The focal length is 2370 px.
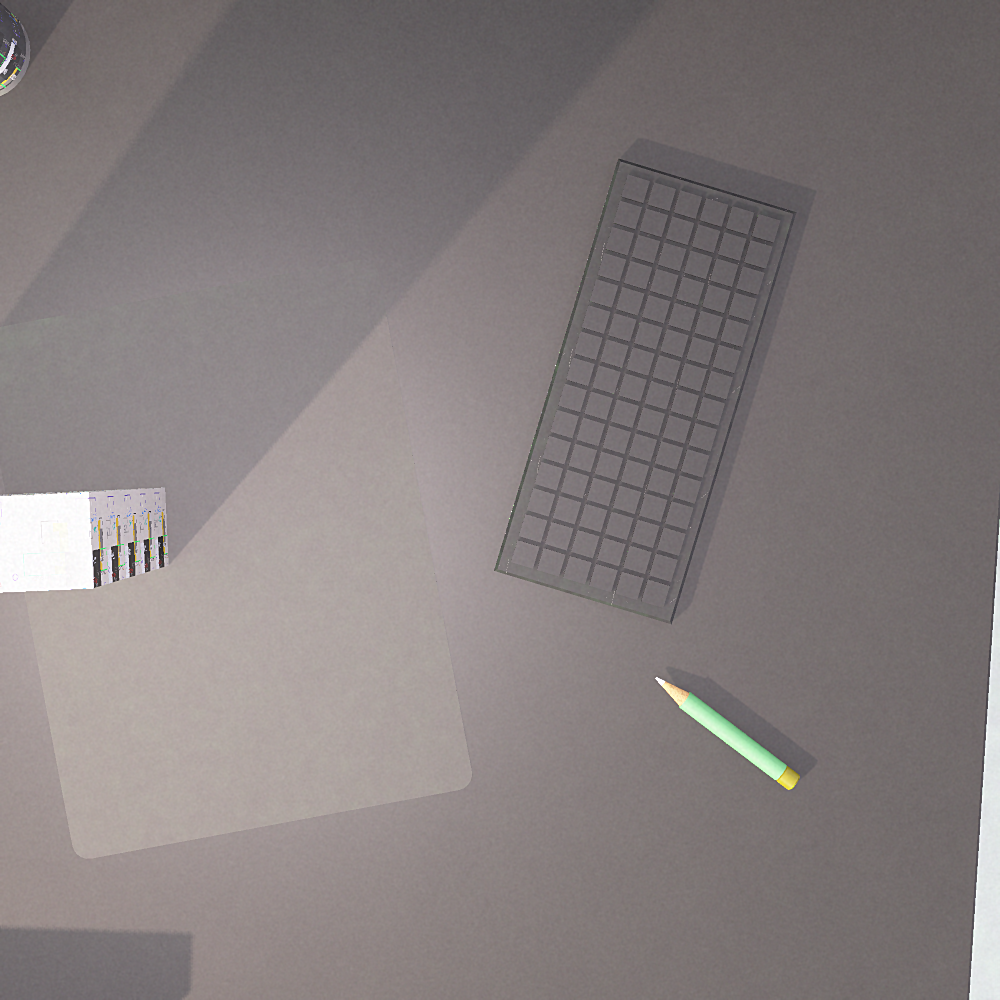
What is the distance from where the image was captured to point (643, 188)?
165.3 centimetres

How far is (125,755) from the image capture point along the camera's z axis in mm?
1676

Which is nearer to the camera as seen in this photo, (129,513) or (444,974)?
(129,513)

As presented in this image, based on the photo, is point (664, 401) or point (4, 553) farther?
point (664, 401)

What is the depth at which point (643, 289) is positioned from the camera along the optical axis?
5.437 ft

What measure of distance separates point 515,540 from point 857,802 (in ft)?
1.000

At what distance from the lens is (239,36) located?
5.475 feet

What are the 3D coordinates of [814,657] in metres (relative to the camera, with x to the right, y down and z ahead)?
(0.222, 0.111, 1.675)

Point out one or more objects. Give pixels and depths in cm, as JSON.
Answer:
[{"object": "marker", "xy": [732, 736], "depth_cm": 166.2}]

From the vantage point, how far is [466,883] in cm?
167.7

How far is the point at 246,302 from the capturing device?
65.79 inches

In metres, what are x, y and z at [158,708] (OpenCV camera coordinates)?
(-0.241, 0.147, 1.675)

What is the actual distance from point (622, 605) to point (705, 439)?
13.0cm

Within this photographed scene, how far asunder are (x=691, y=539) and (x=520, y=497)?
0.123m

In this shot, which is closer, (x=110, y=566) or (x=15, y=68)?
(x=110, y=566)

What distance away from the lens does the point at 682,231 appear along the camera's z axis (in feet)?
5.426

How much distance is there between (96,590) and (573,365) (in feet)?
1.218

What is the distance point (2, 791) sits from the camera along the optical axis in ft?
5.499
